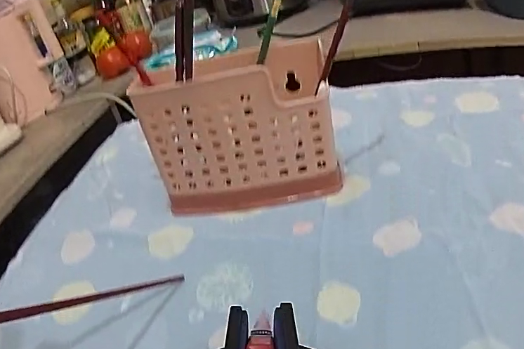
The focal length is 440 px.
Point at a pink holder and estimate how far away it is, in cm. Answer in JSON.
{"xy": [241, 135], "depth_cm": 39.9}
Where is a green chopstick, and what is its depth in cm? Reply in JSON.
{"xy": [268, 31], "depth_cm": 38.8}
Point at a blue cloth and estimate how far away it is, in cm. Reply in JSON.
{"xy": [479, 274], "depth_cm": 30.2}
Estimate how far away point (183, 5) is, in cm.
30.4
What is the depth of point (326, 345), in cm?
29.4
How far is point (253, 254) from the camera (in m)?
0.383
